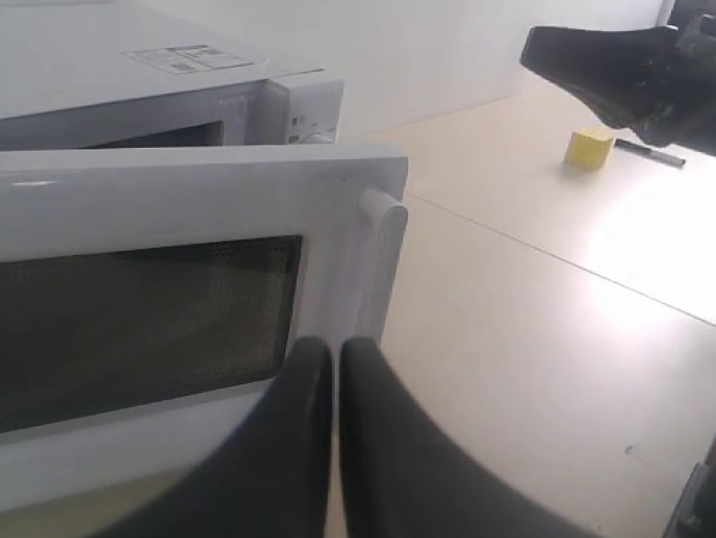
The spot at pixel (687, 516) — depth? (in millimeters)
544mm.
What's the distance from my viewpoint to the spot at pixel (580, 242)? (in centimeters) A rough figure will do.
103cm.
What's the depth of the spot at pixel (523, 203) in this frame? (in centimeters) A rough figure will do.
113cm.
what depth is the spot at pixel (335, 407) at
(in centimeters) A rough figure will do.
10cm.
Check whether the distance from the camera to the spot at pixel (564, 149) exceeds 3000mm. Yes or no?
No.
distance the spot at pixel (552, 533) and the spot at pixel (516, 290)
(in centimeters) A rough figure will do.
83cm.
